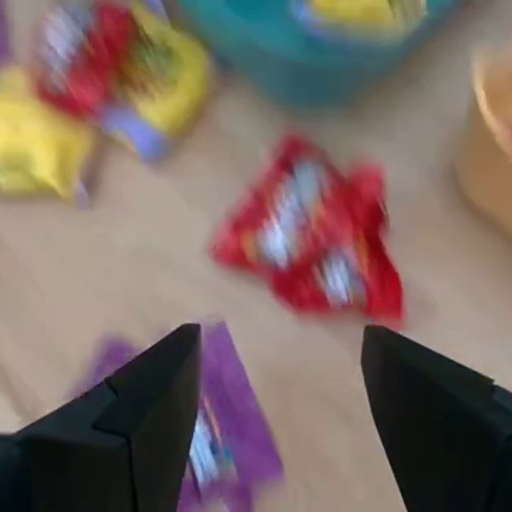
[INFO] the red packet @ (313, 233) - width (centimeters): 7
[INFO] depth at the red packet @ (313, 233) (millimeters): 224
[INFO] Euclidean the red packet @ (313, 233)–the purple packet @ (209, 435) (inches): 4
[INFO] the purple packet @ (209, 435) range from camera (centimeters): 22
